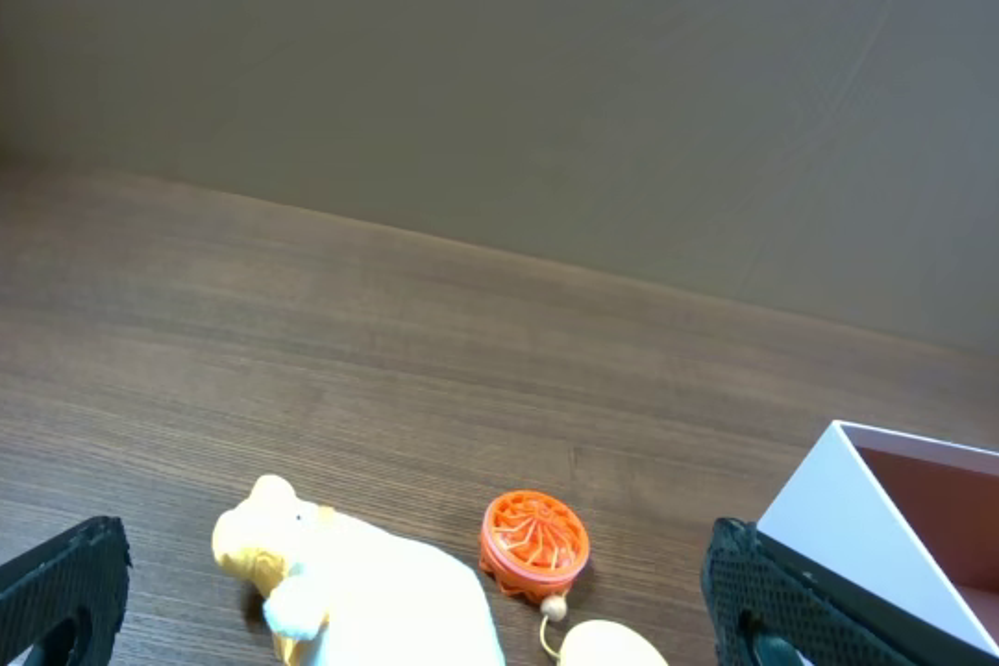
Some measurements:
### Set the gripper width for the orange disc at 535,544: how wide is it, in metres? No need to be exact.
That'd be about 0.05 m.

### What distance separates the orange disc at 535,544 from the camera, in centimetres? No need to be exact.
About 28 cm from the camera.

